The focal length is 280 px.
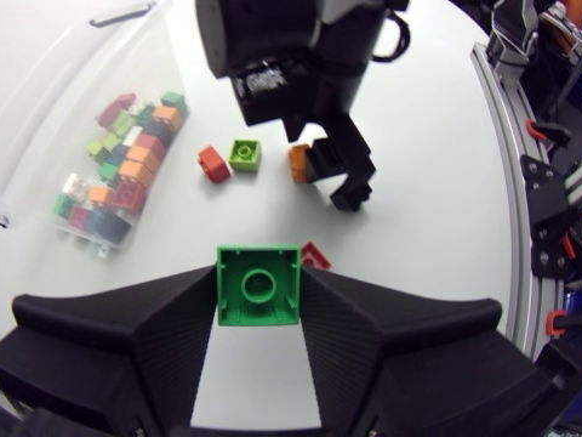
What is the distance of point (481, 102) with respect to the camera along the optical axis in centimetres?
35.0

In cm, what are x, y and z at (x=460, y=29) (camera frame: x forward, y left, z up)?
(43.5, -41.4, 41.7)

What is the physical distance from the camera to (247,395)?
0.749ft

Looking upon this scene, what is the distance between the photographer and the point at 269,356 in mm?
243

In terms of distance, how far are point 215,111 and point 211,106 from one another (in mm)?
13

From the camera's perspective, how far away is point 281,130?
336 millimetres

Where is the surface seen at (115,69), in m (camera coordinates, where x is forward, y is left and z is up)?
(0.177, 0.149, 0.129)

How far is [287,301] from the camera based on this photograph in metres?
0.104

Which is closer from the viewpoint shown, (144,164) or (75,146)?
(75,146)

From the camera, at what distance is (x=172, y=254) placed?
283mm

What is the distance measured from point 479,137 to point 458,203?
0.417ft

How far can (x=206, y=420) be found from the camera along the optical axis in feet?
0.710

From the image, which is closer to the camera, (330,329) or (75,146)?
(330,329)

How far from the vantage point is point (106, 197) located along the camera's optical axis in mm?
231

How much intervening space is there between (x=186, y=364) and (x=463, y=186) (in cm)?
35.0

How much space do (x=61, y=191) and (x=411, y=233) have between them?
0.340 m
